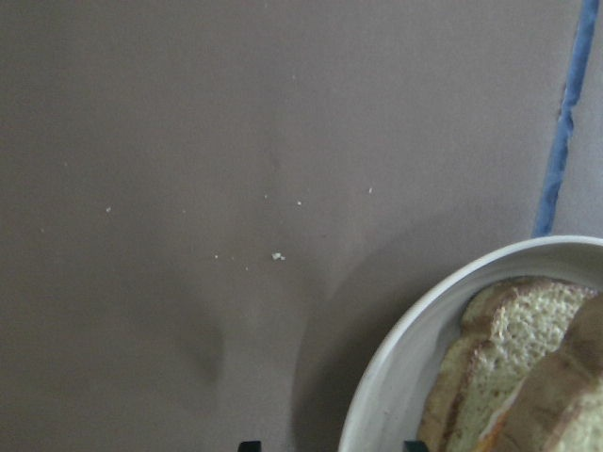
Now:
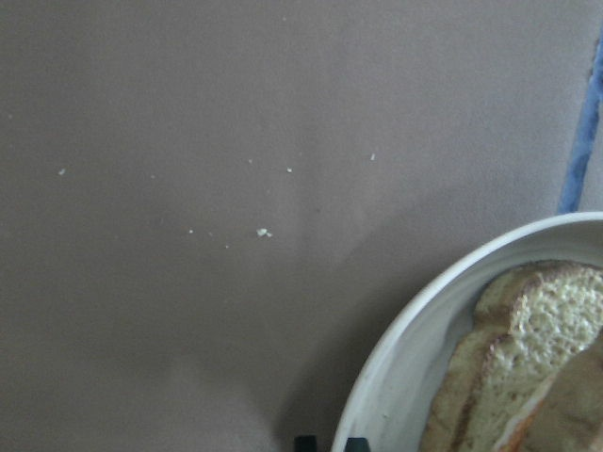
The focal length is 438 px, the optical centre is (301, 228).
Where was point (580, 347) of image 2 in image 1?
[552, 351]
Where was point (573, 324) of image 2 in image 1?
[546, 331]
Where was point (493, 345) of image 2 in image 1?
[476, 349]
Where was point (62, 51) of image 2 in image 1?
[111, 109]
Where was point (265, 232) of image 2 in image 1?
[279, 255]
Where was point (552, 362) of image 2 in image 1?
[529, 363]
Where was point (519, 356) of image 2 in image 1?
[500, 359]
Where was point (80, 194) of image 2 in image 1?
[125, 226]
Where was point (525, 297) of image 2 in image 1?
[503, 308]
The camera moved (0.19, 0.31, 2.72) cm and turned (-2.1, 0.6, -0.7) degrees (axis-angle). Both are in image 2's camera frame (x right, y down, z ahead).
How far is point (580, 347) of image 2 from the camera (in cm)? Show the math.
In image 1: (552, 351)
Lens distortion: small
Without the rotation = (552, 351) rotated by (2.1, -0.6, 0.7) degrees = (542, 336)
Disparity in x = 542 - 580 = -38 px
Pixels from centre = 542 - 301 = 241 px
Depth = (focal length · move right - pixels from centre · move ahead) / disparity = (438 · 0.19 - 241 · 2.72) / (-38) = (83.22 - 655.52) / (-38) = -572.3 / (-38) = 15.1 cm
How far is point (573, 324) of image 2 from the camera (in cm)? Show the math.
In image 1: (546, 331)
Lens distortion: small
Without the rotation = (546, 331) rotated by (2.1, -0.6, 0.7) degrees = (537, 317)
Disparity in x = 537 - 573 = -36 px
Pixels from centre = 537 - 301 = 236 px
Depth = (focal length · move right - pixels from centre · move ahead) / disparity = (438 · 0.19 - 236 · 2.72) / (-36) = (83.22 - 641.92) / (-36) = -558.7 / (-36) = 15.5 cm
